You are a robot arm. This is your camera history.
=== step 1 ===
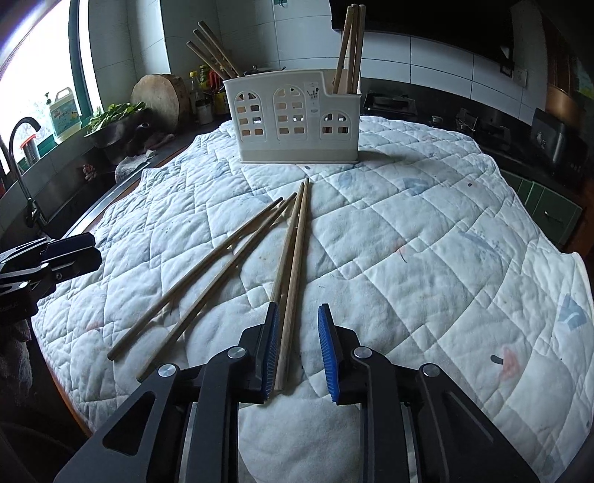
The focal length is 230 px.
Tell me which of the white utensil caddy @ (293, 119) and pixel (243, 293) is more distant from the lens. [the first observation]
The white utensil caddy @ (293, 119)
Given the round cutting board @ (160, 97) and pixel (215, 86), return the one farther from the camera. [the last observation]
Pixel (215, 86)
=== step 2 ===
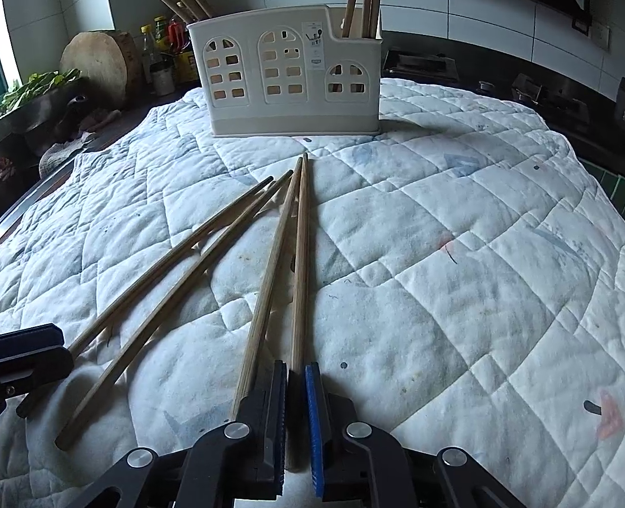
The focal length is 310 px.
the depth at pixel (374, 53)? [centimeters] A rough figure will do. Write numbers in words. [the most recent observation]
Twenty-five centimetres
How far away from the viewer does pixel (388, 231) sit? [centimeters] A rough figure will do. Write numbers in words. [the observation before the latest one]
Twenty centimetres
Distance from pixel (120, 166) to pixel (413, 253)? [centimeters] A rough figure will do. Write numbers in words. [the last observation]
Thirty-four centimetres
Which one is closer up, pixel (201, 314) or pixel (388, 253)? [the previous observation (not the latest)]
Pixel (201, 314)
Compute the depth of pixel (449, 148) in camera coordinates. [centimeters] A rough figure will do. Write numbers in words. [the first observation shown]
Thirty-six centimetres
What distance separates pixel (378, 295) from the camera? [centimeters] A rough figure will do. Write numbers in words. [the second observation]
Fifteen centimetres
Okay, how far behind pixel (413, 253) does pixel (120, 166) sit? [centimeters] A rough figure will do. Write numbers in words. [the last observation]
Fourteen centimetres
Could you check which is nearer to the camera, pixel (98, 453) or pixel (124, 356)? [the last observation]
Pixel (98, 453)
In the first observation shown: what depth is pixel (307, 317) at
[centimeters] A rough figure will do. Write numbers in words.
Fifteen centimetres
